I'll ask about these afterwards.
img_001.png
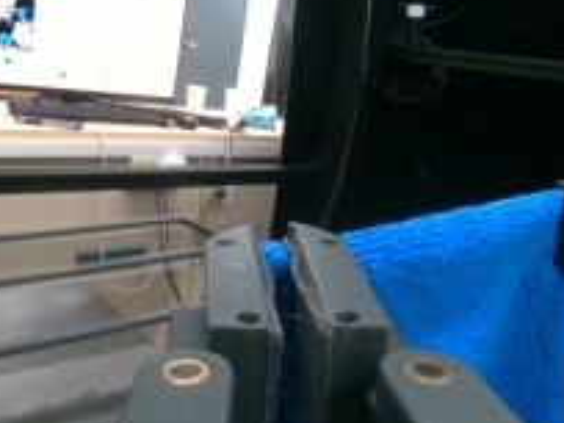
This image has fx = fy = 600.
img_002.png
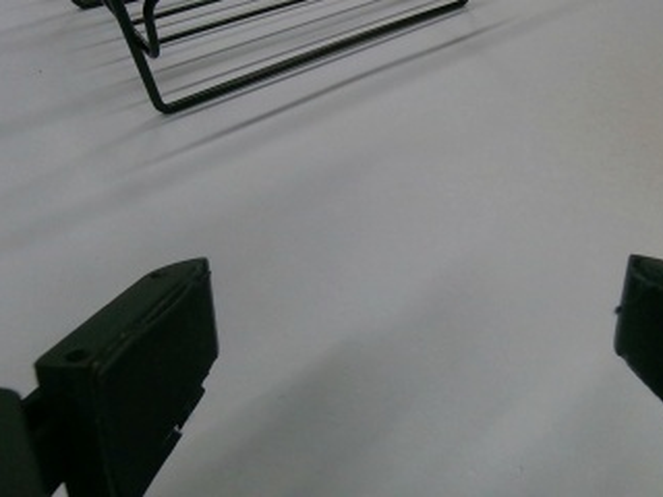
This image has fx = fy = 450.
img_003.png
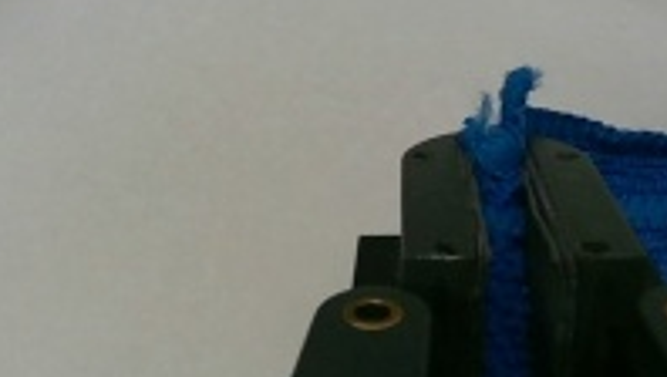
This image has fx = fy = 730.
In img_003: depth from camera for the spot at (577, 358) Close to 0.07 m.
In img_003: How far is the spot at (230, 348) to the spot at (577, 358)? Looks like 0.13 m.
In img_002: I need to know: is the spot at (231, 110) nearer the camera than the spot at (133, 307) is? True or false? False
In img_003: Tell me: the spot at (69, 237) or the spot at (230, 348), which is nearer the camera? The spot at (230, 348), I think.
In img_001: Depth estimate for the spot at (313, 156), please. Around 1.60 m.
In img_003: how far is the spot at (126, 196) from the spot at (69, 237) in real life Roughly 0.02 m in a straight line.
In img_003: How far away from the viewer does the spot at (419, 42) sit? It's about 0.23 m away.
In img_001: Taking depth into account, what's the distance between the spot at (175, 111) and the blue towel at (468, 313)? Close to 1.79 m.
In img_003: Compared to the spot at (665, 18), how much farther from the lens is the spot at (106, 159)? By about 0.04 m.
